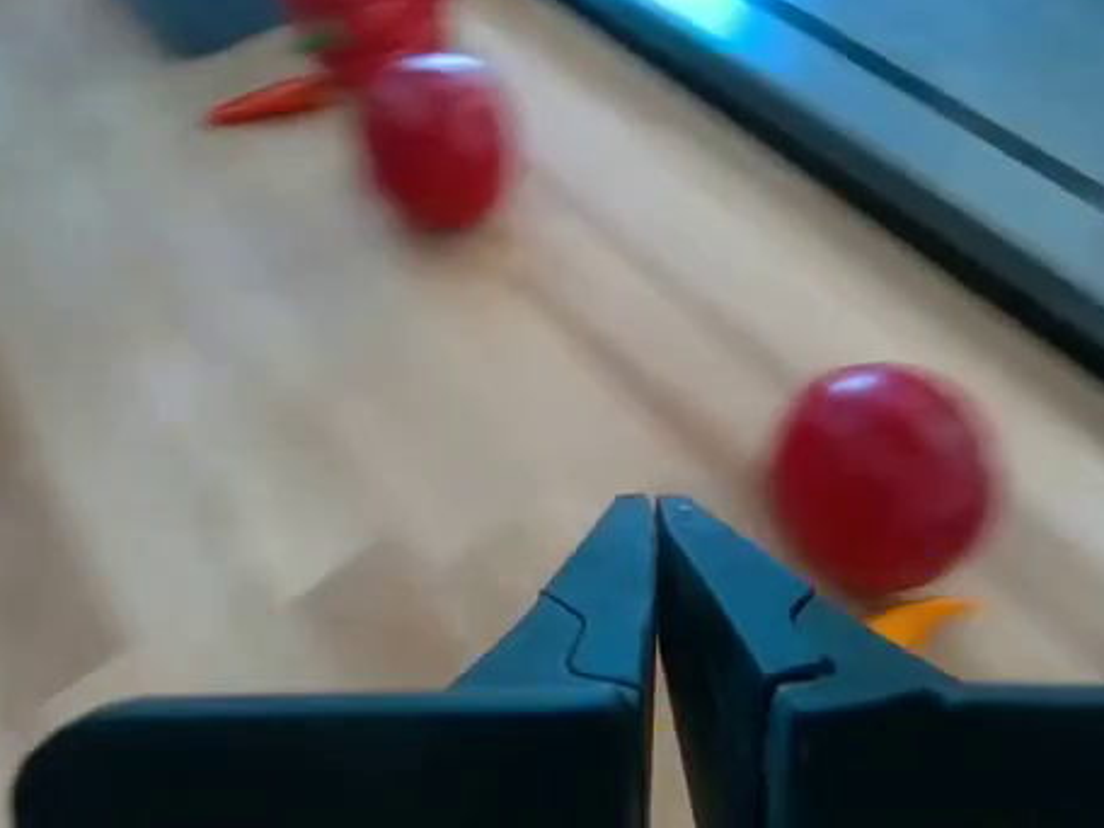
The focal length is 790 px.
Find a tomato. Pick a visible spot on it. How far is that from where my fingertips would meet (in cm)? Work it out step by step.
Where the fingertips would meet: pixel (665, 530), depth ≈ 10.9 cm
Tomato: pixel (882, 475), depth ≈ 21.7 cm
Ahead = object depth - fingertip depth = 21.7 - 10.9 = 10.8 cm
Right of the fingertips ≈ 7.0 cm
Down from the fingertips ≈ 0.3 cm
Total distance = sqrt(ahead^2 + right^2 + down^2) = sqrt(10.8^2 + 7.0^2 + 0.3^2) = 12.9 cm
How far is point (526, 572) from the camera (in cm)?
25.5
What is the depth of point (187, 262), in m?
0.33
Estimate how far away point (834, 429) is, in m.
0.23
